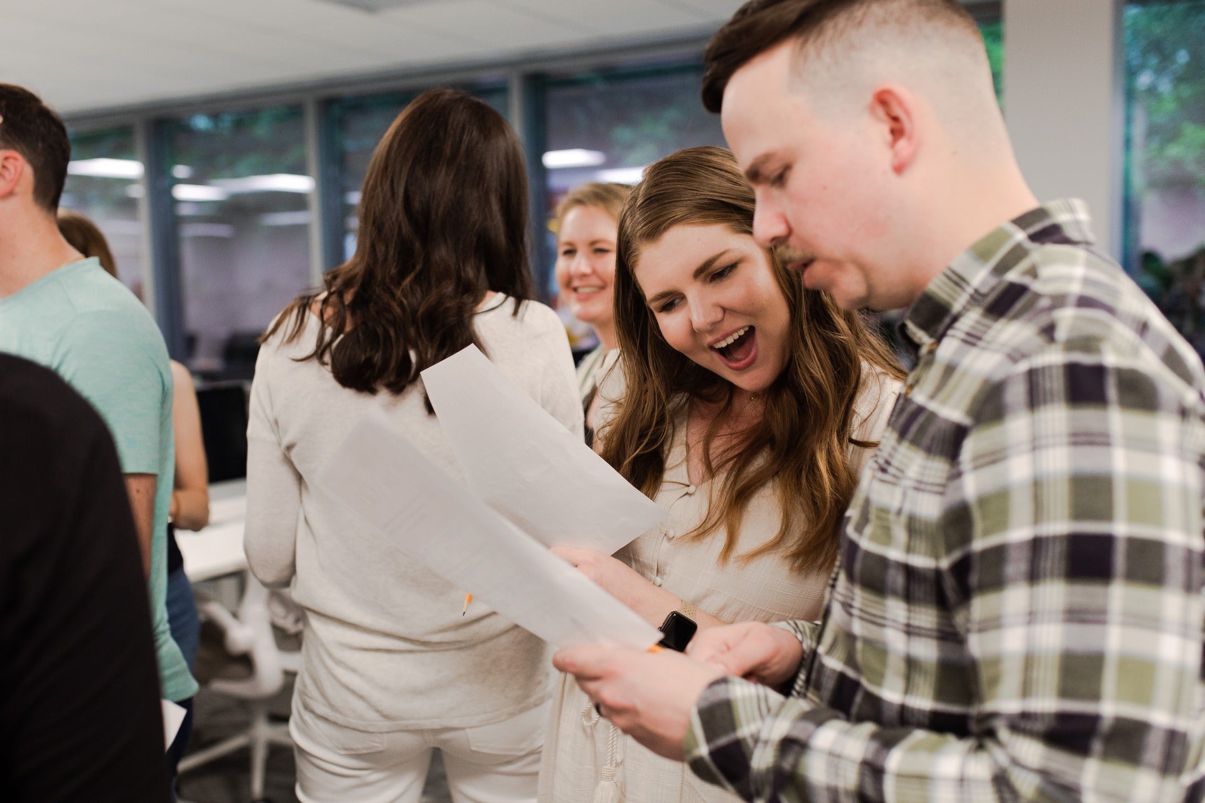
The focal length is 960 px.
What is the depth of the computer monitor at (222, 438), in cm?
314.6
